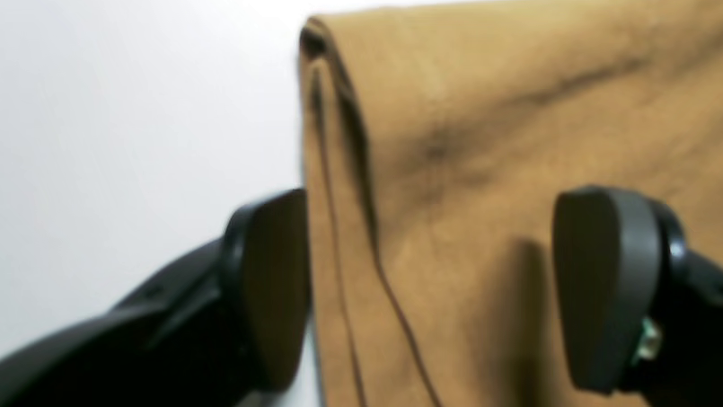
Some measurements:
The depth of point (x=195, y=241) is 0.114 meters.
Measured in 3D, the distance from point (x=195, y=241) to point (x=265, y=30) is 0.048 meters.
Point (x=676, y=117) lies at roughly 0.124 meters from the camera.
